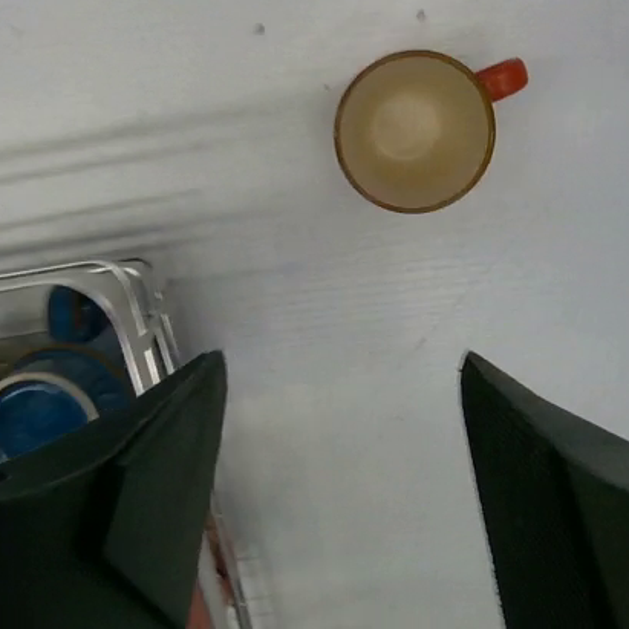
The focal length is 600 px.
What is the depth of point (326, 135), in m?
0.30
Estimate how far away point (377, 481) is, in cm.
34.7
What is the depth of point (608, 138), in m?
0.30
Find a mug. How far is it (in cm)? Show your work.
Pixel: (415, 117)
Edge pixels: (335, 124), (495, 138)
Size in the image = sqrt((495 - 335)^2 + (138 - 124)^2) = 161 px
True size ≈ 6.5 cm
Depth = focal length * true size / size in the image = 600 * 6.5 / 161 = 24.2 cm
